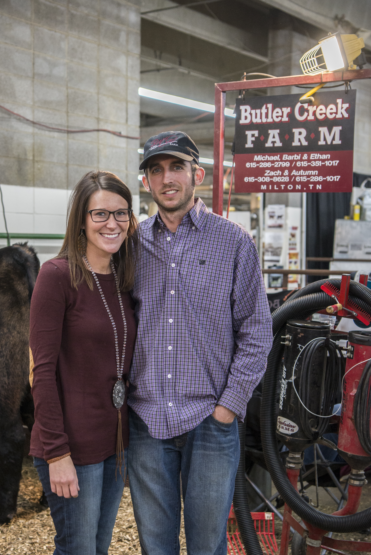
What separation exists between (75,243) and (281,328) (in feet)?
4.01

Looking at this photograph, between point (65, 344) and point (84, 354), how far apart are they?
0.22 feet

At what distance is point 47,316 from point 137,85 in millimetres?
4509

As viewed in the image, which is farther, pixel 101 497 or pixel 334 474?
pixel 334 474

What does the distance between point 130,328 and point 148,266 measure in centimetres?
25

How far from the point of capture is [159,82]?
919cm

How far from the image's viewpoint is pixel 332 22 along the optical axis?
7.54m

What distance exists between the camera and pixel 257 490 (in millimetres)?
2641

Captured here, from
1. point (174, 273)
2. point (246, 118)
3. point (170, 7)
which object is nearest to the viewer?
point (174, 273)

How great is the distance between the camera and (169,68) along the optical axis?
855 cm

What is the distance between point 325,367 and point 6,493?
74.7 inches

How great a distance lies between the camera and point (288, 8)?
6941mm

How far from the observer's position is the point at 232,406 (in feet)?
5.45

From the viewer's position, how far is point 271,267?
8.05 m

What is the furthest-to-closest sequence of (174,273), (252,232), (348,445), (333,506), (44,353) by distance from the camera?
(252,232)
(333,506)
(348,445)
(174,273)
(44,353)

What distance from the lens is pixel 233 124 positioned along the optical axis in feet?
36.1

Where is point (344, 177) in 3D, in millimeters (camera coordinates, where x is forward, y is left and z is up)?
(2539, -823, 517)

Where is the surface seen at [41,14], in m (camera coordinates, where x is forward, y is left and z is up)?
(4.51, 1.32, 2.42)

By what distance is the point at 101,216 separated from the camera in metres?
1.59

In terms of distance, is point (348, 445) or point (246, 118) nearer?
point (348, 445)

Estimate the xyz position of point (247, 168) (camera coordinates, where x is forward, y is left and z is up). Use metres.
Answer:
(2.68, -0.34, 0.59)

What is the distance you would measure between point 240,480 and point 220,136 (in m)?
1.76

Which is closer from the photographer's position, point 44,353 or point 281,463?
point 44,353
